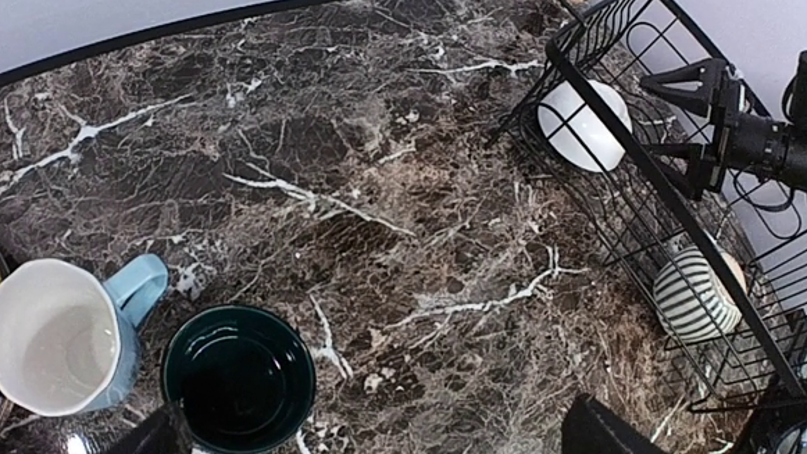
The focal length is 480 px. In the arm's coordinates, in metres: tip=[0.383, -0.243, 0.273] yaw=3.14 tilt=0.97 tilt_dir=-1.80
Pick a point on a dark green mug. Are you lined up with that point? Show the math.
Dark green mug: pixel (238, 367)
Going straight down, the gripper lands at: (278, 426)
Offset right in the image ≈ -0.024 m
Offset up in the image ≈ 0.042 m
Image right, in the arm's axes = (cos(yaw), sin(yaw)) = (cos(3.14), sin(3.14)) = (-1.000, 0.002)
Image up, in the arm's axes = (-sin(yaw), cos(yaw)) = (-0.002, -1.000)
Move = offset right × image right + offset up × image up = -0.024 × (-1.000, 0.002) + 0.042 × (-0.002, -1.000) = (0.024, -0.042) m
New position = tip + move = (0.383, -0.243) + (0.024, -0.042) = (0.407, -0.285) m
Distance to move = √(0.024² + (-0.042)²) = 0.048 m
Lined up (within 0.02 m)? 0.048 ≥ 0.02, so no
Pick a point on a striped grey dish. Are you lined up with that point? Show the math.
Striped grey dish: pixel (699, 311)
Going straight down, the gripper lands at: (278, 426)
Offset right in the image ≈ 0.377 m
Offset up in the image ≈ 0.069 m
Image right, in the arm's axes = (cos(yaw), sin(yaw)) = (cos(3.14), sin(3.14)) = (-1.000, 0.002)
Image up, in the arm's axes = (-sin(yaw), cos(yaw)) = (-0.002, -1.000)
Move = offset right × image right + offset up × image up = 0.377 × (-1.000, 0.002) + 0.069 × (-0.002, -1.000) = (-0.377, -0.068) m
New position = tip + move = (0.383, -0.243) + (-0.377, -0.068) = (0.006, -0.311) m
Distance to move = √((-0.377)² + (-0.068)²) = 0.383 m
Lined up (within 0.02 m)? 0.383 ≥ 0.02, so no
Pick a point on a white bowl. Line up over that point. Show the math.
White bowl: pixel (563, 100)
Going straight down, the gripper lands at: (278, 426)
Offset right in the image ≈ 0.260 m
Offset up in the image ≈ 0.290 m
Image right, in the arm's axes = (cos(yaw), sin(yaw)) = (cos(3.14), sin(3.14)) = (-1.000, 0.002)
Image up, in the arm's axes = (-sin(yaw), cos(yaw)) = (-0.002, -1.000)
Move = offset right × image right + offset up × image up = 0.260 × (-1.000, 0.002) + 0.290 × (-0.002, -1.000) = (-0.261, -0.289) m
New position = tip + move = (0.383, -0.243) + (-0.261, -0.289) = (0.122, -0.532) m
Distance to move = √((-0.261)² + (-0.289)²) = 0.389 m
Lined up already (within 0.02 m)? 0.389 ≥ 0.02, so no
